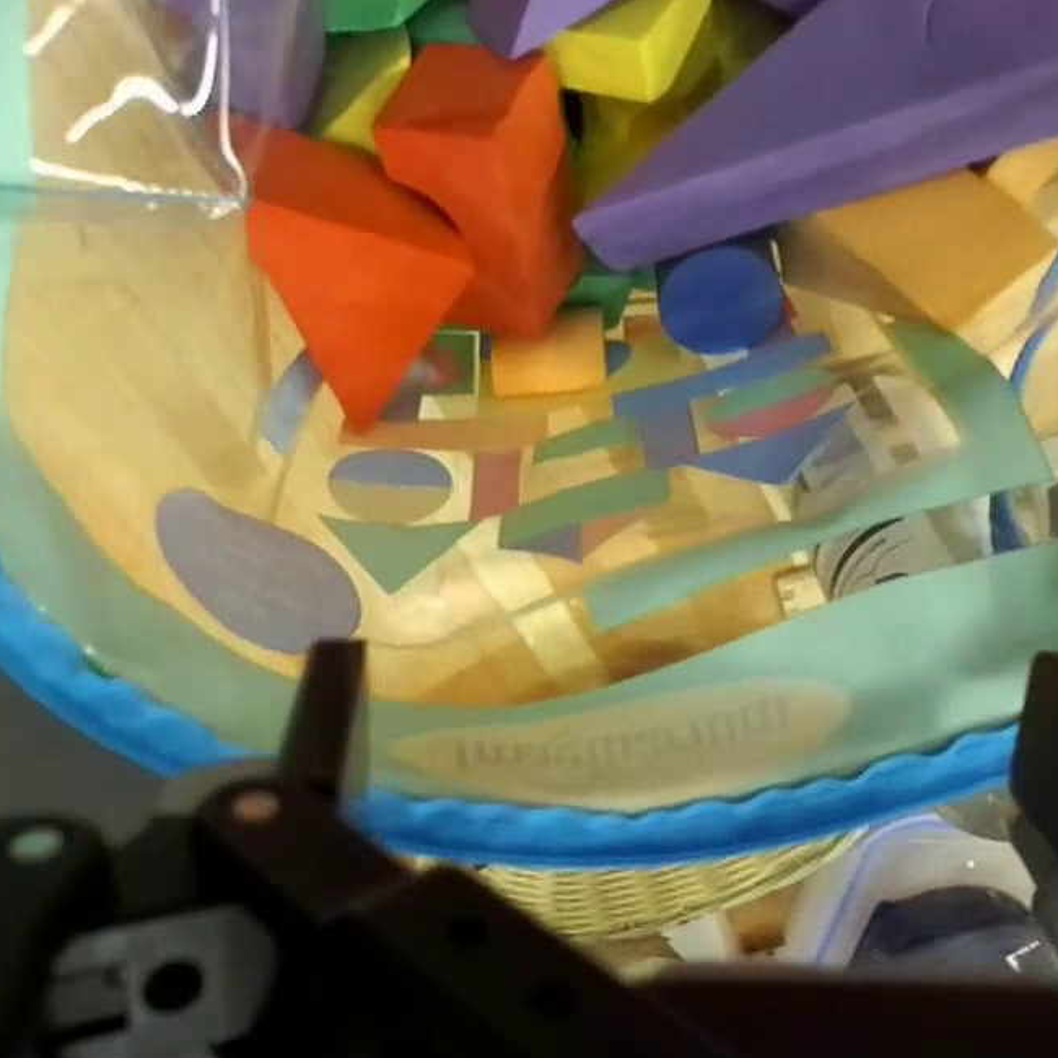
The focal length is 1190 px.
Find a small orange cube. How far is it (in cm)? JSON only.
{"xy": [547, 358], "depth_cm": 38.6}
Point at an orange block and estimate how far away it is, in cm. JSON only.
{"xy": [933, 246], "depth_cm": 32.3}
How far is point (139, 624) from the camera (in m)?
0.250
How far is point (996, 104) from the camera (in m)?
0.290
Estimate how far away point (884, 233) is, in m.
0.328
